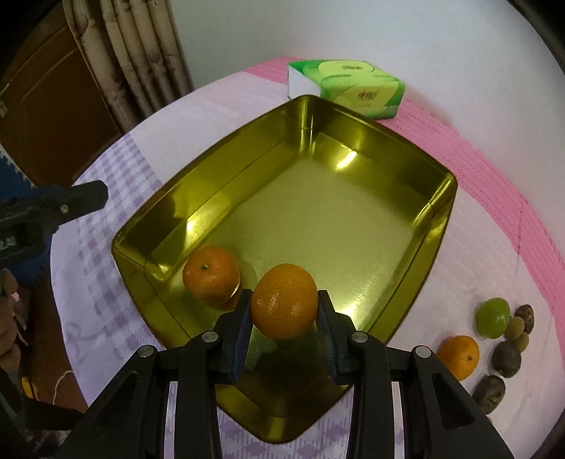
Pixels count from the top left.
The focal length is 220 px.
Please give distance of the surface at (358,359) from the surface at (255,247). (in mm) Roughly 119 millimeters in a straight line.
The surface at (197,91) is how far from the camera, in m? About 0.312 meters.
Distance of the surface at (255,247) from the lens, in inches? Looks like 6.7 inches.
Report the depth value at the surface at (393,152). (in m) The camera is 0.177 meters from the surface at (393,152).
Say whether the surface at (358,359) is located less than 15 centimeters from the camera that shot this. Yes
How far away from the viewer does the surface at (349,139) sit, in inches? Somewhere near 8.0 inches.
